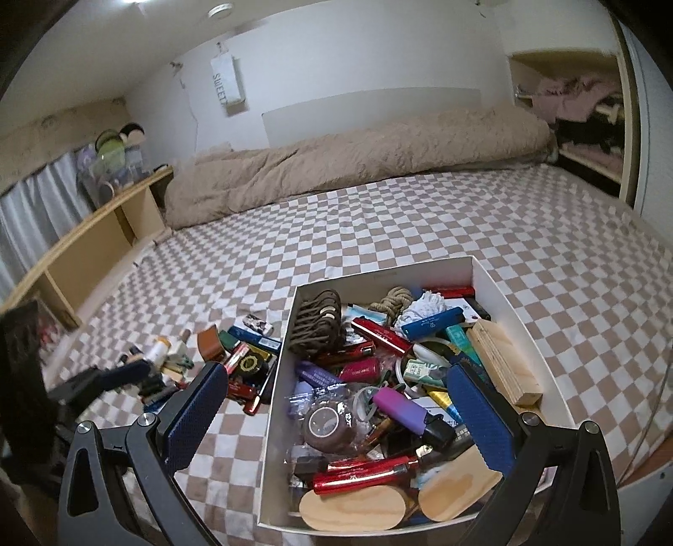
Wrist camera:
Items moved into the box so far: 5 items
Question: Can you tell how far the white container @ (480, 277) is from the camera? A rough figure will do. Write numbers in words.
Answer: thirteen inches

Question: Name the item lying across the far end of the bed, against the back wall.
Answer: A rolled-up beige-brown blanket

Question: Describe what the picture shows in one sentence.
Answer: A black gripper with blue pads is held over a white box full of assorted small items on a bed with a checkered cover, with more small items piled to the left of the box.

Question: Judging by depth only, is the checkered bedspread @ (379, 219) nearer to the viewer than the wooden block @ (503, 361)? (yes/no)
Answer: no

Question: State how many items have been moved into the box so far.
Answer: 5 items

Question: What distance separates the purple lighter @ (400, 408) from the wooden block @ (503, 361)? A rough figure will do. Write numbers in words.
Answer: five inches

